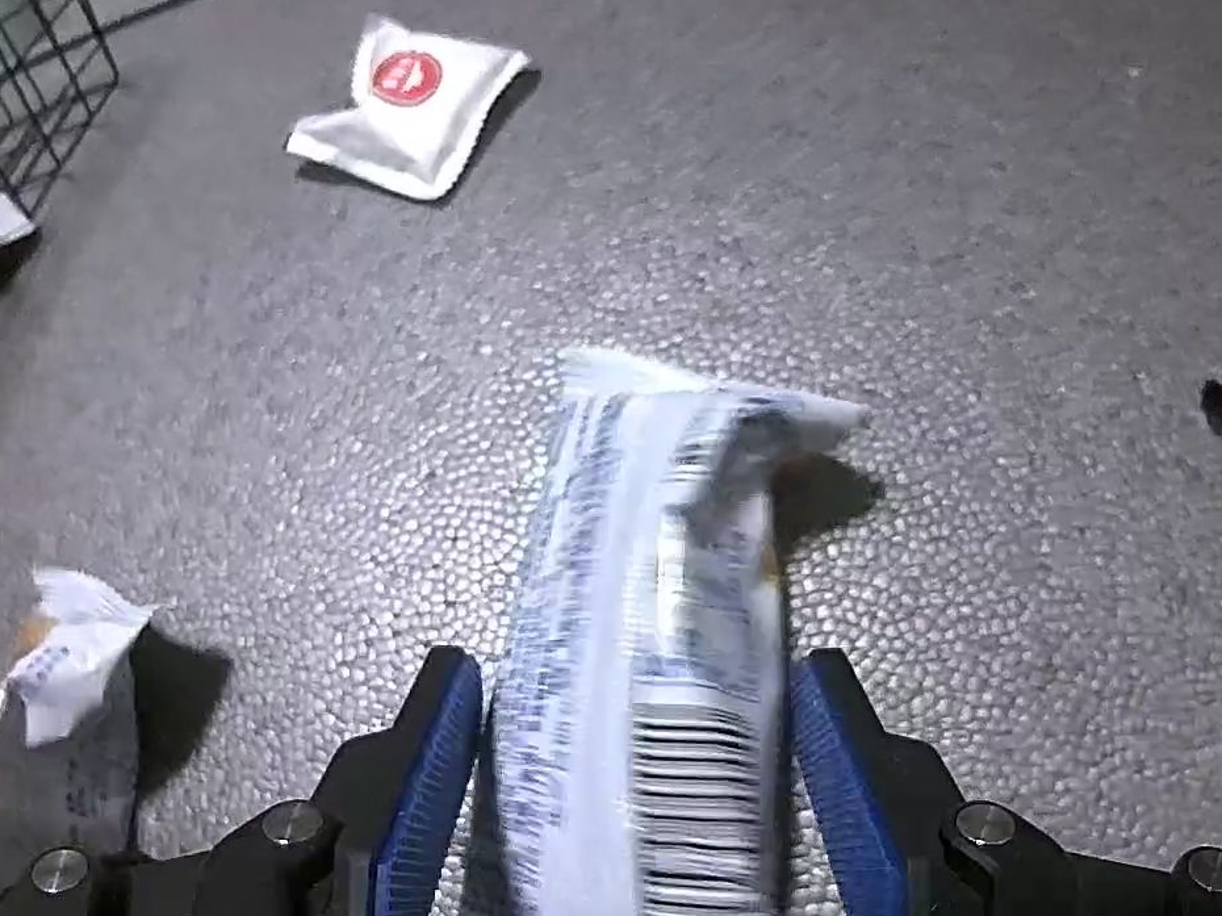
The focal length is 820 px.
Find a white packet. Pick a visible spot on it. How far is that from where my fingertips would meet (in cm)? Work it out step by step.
Where the fingertips would meet: pixel (637, 688), depth ≈ 12.9 cm
White packet: pixel (622, 865), depth ≈ 9.5 cm
Ahead = object depth - fingertip depth = 9.5 - 12.9 = -3.4 cm
Right of the fingertips ≈ -0.2 cm
Down from the fingertips ≈ 1.5 cm
Total distance = sqrt(ahead^2 + right^2 + down^2) = sqrt((-3.4)^2 + (-0.2)^2 + 1.5^2) = 3.7 cm
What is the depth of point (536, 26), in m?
0.24
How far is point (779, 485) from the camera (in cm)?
15.3
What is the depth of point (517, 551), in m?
0.15
